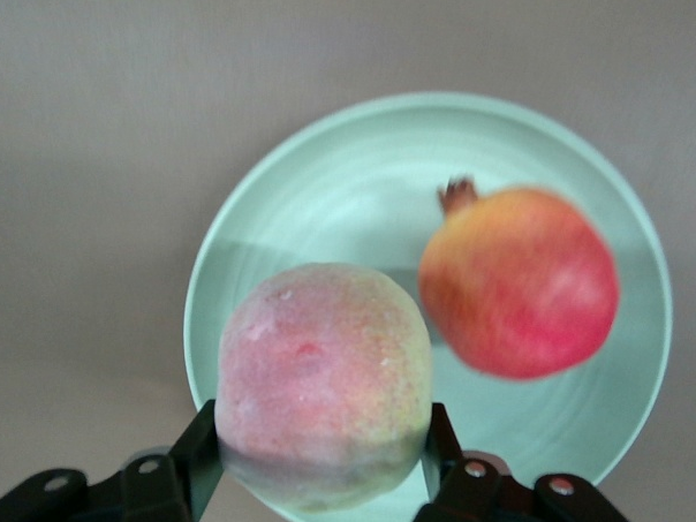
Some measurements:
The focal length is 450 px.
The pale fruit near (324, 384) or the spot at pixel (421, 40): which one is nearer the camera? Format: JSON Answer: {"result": "pale fruit near (324, 384)"}
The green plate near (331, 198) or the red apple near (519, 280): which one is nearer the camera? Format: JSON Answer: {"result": "red apple"}
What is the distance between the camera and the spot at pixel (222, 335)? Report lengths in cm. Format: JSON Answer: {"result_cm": 13.4}
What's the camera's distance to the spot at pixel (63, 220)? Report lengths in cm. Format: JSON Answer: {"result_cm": 22.2}
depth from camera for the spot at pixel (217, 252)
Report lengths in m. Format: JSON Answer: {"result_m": 0.201}
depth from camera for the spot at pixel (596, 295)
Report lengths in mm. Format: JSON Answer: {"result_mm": 153}
